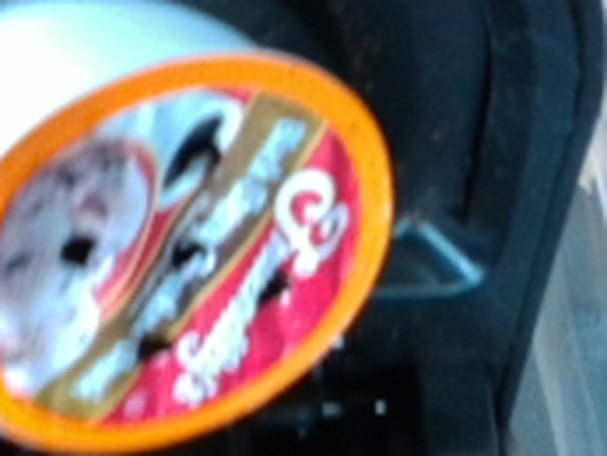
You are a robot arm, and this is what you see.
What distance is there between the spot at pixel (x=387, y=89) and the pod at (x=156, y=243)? Approx. 4.0 centimeters
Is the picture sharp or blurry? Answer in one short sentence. The picture is quite blurry, so the printed lettering is hard to read.
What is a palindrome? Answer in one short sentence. A palindrome is a word or phrase that reads the same forwards and backwards.
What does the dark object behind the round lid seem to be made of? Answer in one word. Plastic
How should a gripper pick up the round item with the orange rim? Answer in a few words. Gently, by its sides
